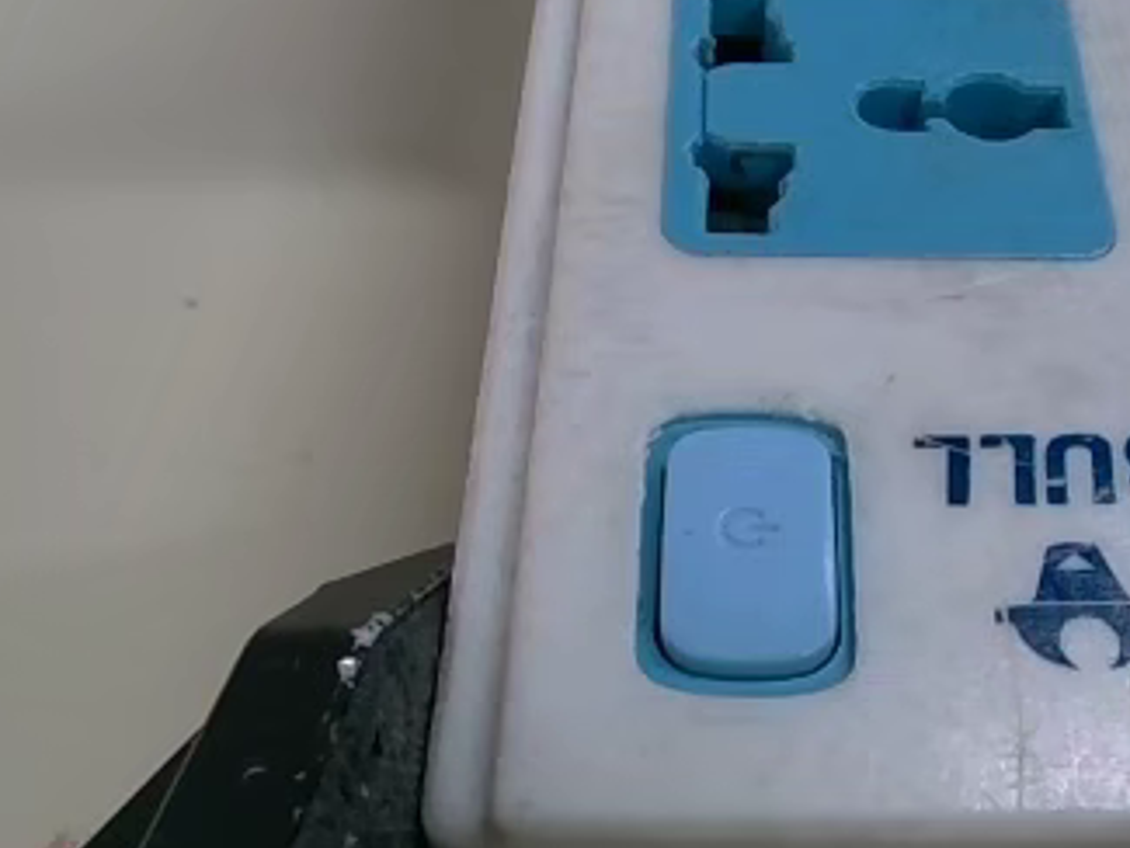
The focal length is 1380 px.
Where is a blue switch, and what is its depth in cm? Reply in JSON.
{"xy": [749, 557], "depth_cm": 8.3}
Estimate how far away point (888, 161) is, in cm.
10.3
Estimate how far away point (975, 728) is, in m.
0.08
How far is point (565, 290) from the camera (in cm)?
9.5
